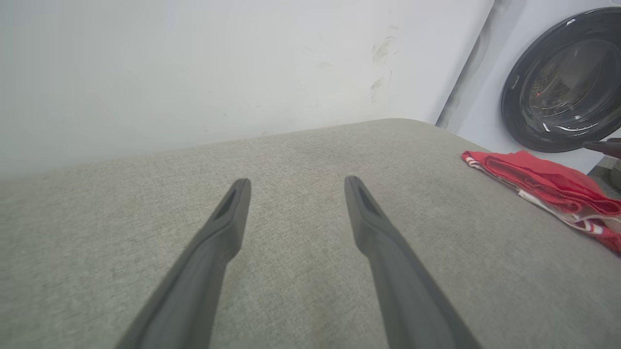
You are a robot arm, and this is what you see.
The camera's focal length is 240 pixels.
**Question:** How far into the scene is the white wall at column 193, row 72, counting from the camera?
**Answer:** Approximately 15.6 inches.

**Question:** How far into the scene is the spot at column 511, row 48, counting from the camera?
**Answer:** Approximately 33.3 inches.

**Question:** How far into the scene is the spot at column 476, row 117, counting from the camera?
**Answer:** Approximately 39.2 inches.

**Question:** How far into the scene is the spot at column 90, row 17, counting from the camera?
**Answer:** Approximately 11.4 inches.

